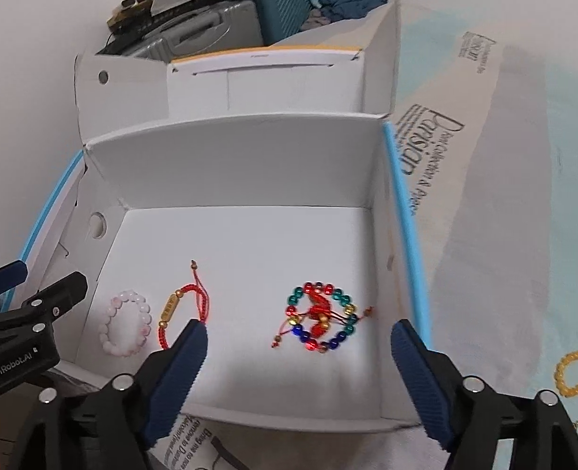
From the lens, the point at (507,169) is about 340 mm away.
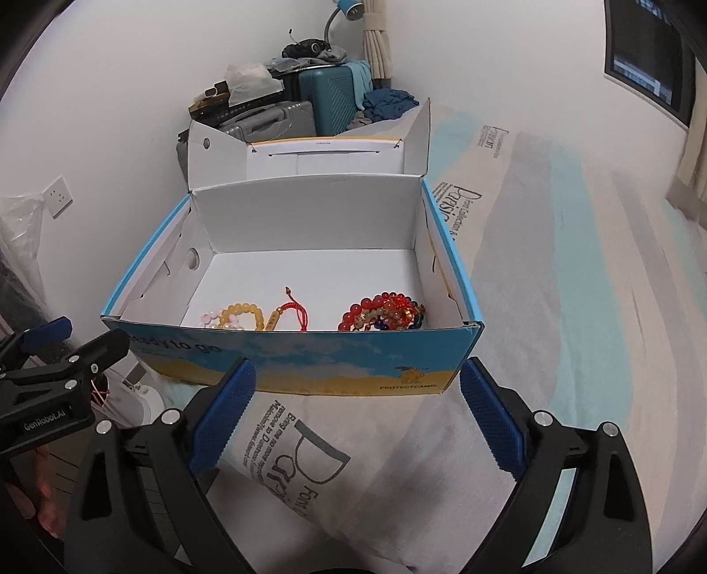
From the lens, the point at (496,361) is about 270 mm away.
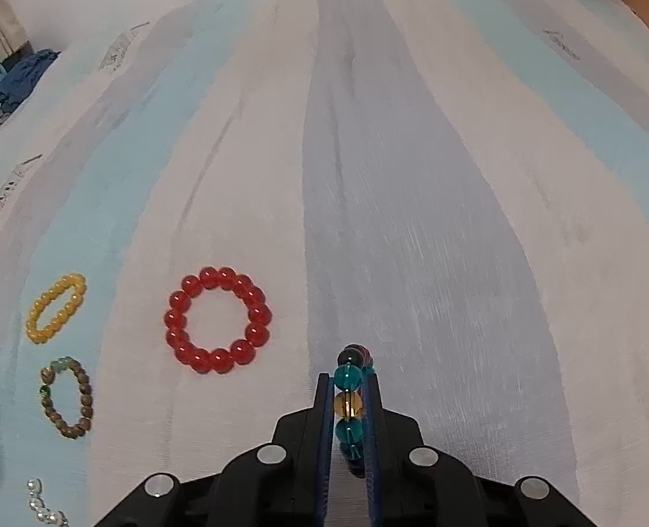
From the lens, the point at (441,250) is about 233 mm away.
